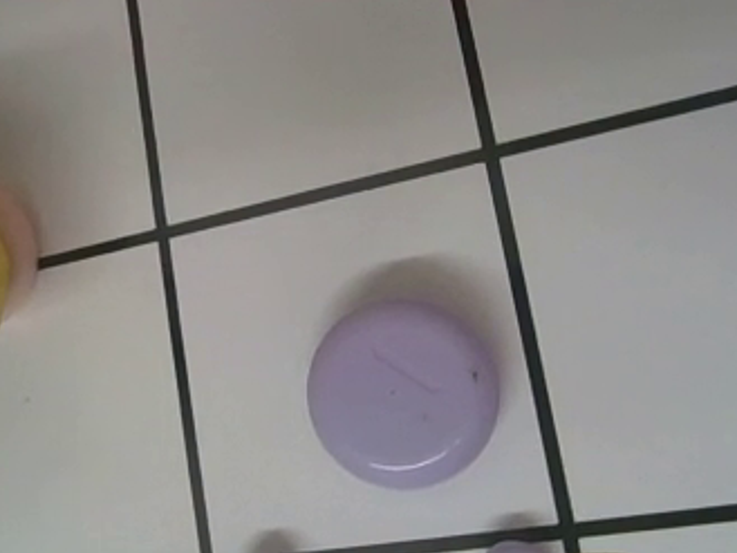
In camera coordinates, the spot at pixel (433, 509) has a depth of 0.24 m.
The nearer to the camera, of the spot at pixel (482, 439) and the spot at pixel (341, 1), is the spot at pixel (482, 439).
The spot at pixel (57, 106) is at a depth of 0.28 m.
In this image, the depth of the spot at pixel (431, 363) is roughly 0.22 m.
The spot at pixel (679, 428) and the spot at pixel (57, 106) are 0.21 m apart.
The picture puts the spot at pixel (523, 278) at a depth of 0.24 m.
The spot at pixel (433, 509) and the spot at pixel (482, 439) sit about 0.03 m from each other.
